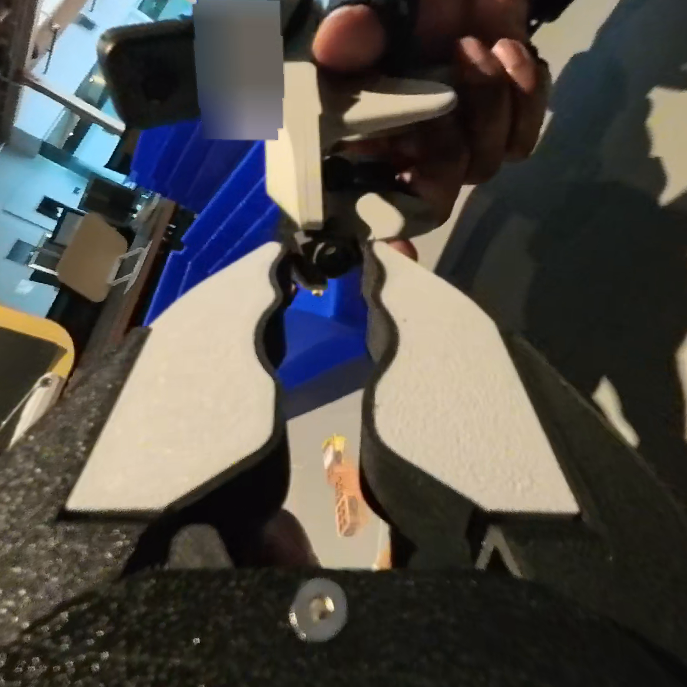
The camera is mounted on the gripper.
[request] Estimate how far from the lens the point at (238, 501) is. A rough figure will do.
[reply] 7 centimetres
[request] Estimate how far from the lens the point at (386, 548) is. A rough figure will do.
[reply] 26 centimetres
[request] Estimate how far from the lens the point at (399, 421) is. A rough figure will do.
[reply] 8 centimetres
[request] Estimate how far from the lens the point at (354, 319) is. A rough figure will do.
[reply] 31 centimetres
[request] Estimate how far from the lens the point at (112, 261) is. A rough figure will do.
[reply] 199 centimetres
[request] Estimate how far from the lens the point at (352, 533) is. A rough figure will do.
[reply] 28 centimetres
